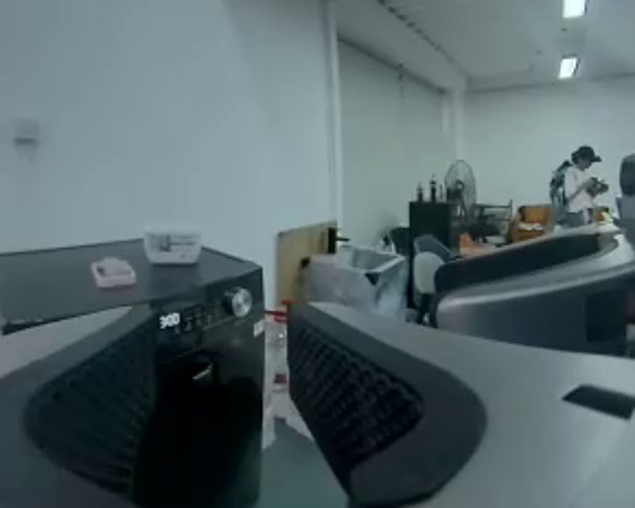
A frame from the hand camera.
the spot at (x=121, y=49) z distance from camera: 103.5 cm
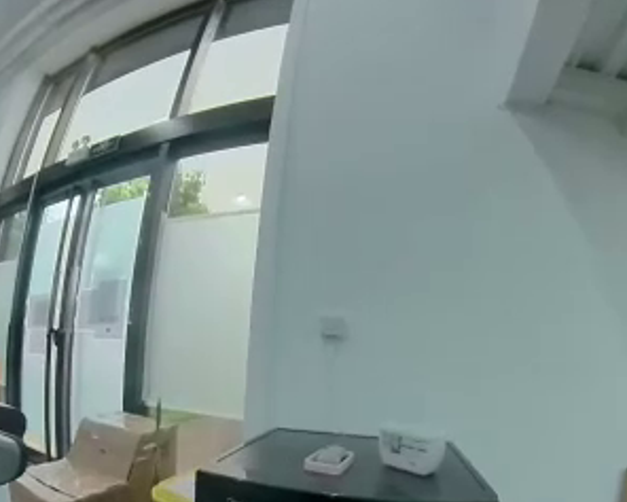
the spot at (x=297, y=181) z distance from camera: 164.0 cm
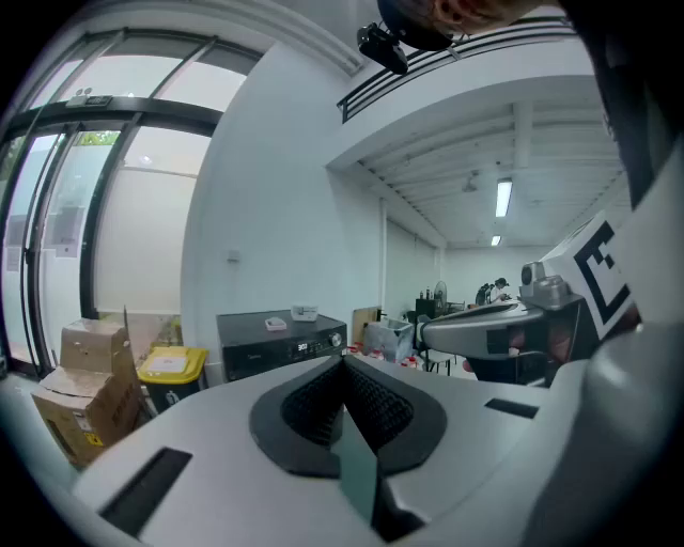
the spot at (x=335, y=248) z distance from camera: 182.1 cm
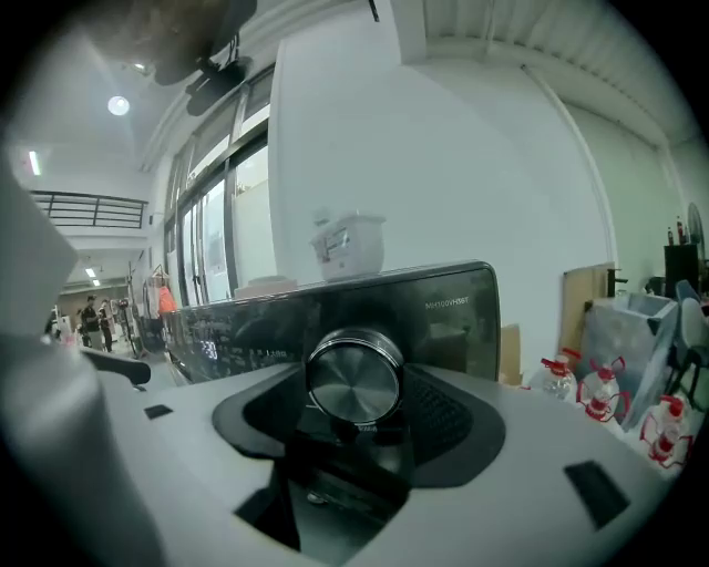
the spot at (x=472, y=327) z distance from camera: 9.3 cm
